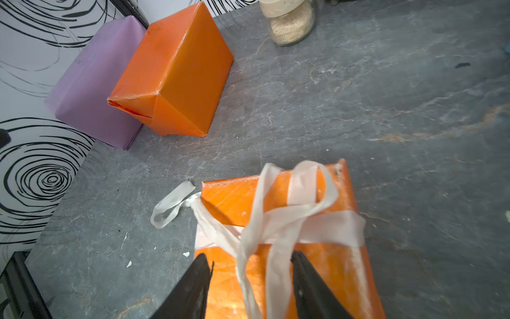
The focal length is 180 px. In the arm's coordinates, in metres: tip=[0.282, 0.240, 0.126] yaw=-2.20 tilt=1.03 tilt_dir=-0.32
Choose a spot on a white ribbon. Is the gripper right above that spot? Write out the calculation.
White ribbon: pixel (287, 225)
Spot straight below the gripper: (265, 260)
Error right in the image: about 0.014 m
Error up in the image: about 0.020 m
Image right, in the arm's axes = (cos(yaw), sin(yaw)) = (cos(-2.20), sin(-2.20)) = (-0.589, -0.808)
Image up, in the arm's axes = (-sin(yaw), cos(yaw)) = (0.808, -0.589)
Move = error right * image right + error up * image up = 0.014 * (-0.589, -0.808) + 0.020 * (0.808, -0.589) = (0.008, -0.023) m
Target = tip + move = (0.282, 0.240) + (0.008, -0.023) = (0.290, 0.217) m
Distance to move = sqrt(0.008^2 + (-0.023)^2) = 0.024 m
Lined up (within 0.02 m)? 0.024 >= 0.02, so no
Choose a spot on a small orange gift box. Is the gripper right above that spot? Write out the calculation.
Small orange gift box: pixel (340, 263)
Spot straight below the gripper: (265, 260)
Error right in the image: about 0.043 m
Error up in the image: about -0.001 m
Image right, in the arm's axes = (cos(yaw), sin(yaw)) = (cos(-2.20), sin(-2.20)) = (-0.589, -0.808)
Image up, in the arm's axes = (-sin(yaw), cos(yaw)) = (0.808, -0.589)
Move = error right * image right + error up * image up = 0.043 * (-0.589, -0.808) + (-0.001) * (0.808, -0.589) = (-0.026, -0.034) m
Target = tip + move = (0.282, 0.240) + (-0.026, -0.034) = (0.256, 0.206) m
Distance to move = sqrt((-0.026)^2 + (-0.034)^2) = 0.043 m
Lined up (within 0.02 m)? 0.043 >= 0.02, so no
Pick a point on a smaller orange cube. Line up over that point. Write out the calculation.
Smaller orange cube: pixel (169, 88)
Spot straight below the gripper: (265, 260)
Error right in the image: about -0.132 m
Error up in the image: about 0.196 m
Image right, in the arm's axes = (cos(yaw), sin(yaw)) = (cos(-2.20), sin(-2.20)) = (-0.589, -0.808)
Image up, in the arm's axes = (-sin(yaw), cos(yaw)) = (0.808, -0.589)
Move = error right * image right + error up * image up = -0.132 * (-0.589, -0.808) + 0.196 * (0.808, -0.589) = (0.236, -0.009) m
Target = tip + move = (0.282, 0.240) + (0.236, -0.009) = (0.518, 0.231) m
Distance to move = sqrt(0.236^2 + (-0.009)^2) = 0.236 m
Already lined up (within 0.02 m)? 0.236 >= 0.02, so no
